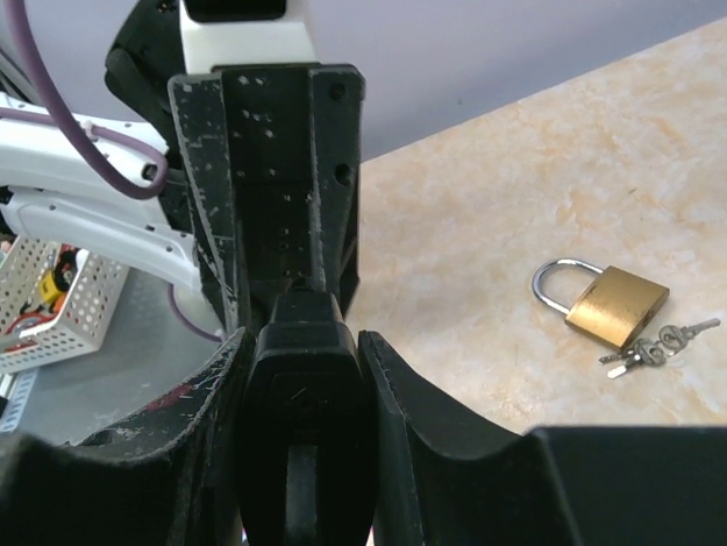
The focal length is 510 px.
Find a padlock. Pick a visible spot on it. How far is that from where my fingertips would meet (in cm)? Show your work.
Where the fingertips would meet: at (313, 339), depth: about 14.9 cm
Padlock: at (619, 302), depth: about 40.7 cm
Ahead = object depth - fingertip depth = 40.7 - 14.9 = 25.8 cm
Right of the fingertips: about 24.2 cm
Down from the fingertips: about 0.6 cm
Distance = sqrt(ahead^2 + right^2 + down^2) = sqrt(25.8^2 + 24.2^2 + 0.6^2) = 35.4 cm
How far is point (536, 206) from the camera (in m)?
0.53
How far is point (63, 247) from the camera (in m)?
0.84
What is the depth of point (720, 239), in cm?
42.0
